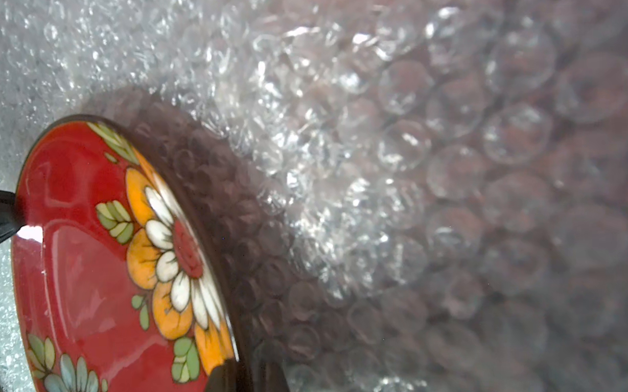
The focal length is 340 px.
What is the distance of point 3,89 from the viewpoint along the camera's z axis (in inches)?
6.58

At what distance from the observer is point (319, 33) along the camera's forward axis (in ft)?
0.285

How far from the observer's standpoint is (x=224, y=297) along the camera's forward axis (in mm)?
91

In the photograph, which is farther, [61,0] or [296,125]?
[61,0]

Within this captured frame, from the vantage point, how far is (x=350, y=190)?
0.091 metres

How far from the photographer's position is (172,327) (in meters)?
0.123

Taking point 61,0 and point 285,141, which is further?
point 61,0

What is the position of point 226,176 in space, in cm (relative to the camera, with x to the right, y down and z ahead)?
(-2.9, -0.6, 10.6)

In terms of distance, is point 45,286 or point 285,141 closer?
point 285,141

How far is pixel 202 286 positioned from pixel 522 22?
10.3 cm

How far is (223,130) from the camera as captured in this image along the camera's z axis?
104 mm

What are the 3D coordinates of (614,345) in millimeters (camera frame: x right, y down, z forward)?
(52, 25, 75)

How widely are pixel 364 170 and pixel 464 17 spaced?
3.5cm

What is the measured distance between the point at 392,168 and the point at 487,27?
0.101 ft

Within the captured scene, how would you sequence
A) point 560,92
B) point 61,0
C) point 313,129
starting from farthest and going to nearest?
point 61,0, point 313,129, point 560,92

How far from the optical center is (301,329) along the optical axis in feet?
0.341

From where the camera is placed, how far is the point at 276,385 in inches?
3.30

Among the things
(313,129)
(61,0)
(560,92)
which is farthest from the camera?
(61,0)

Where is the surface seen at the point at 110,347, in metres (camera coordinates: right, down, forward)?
(-0.090, 0.063, 0.139)

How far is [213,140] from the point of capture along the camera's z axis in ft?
0.349

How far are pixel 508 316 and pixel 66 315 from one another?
172 millimetres

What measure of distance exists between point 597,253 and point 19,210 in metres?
0.202
